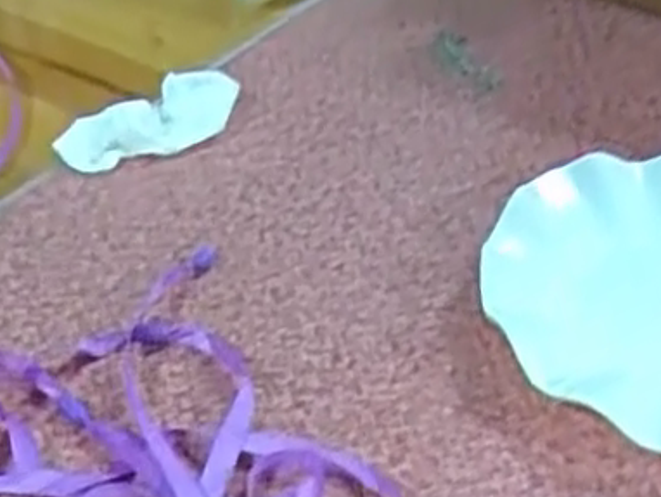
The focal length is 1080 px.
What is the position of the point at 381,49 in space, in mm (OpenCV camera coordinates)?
(30, -116, 641)

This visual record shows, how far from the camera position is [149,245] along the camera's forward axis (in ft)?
1.68

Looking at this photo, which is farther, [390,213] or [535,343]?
[390,213]

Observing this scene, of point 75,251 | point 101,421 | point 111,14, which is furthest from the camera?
point 111,14

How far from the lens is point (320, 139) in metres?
0.57

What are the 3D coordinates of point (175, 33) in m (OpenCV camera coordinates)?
(-0.103, -0.142, 0.731)

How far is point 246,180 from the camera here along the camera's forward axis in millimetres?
547

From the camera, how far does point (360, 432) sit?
1.389 feet

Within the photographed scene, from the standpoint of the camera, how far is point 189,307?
0.48m

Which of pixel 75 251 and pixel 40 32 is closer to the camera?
pixel 75 251

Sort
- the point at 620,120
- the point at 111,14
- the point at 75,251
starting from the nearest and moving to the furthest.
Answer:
the point at 75,251 → the point at 620,120 → the point at 111,14

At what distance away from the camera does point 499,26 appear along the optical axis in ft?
2.13

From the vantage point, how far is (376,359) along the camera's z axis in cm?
45.2

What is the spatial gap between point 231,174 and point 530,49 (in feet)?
0.64

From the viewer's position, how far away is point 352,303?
478 millimetres

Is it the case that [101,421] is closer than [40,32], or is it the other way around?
[101,421]

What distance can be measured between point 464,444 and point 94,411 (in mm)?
149

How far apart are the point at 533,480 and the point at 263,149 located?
24.1cm

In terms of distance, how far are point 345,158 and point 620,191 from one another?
14.0 centimetres

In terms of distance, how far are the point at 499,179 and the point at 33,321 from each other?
0.770ft

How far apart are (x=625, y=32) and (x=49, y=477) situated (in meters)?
0.42

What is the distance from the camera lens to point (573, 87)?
1.937 ft

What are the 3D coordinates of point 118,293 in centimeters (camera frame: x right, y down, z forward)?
(-9.5, 2.0, 48.9)
